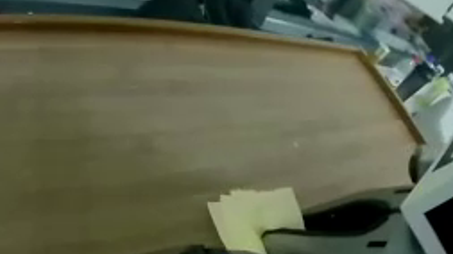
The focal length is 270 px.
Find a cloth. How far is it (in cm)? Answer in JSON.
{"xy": [255, 217], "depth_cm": 19.5}
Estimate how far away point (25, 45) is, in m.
0.232
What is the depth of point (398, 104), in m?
0.393
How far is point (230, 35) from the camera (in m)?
0.332
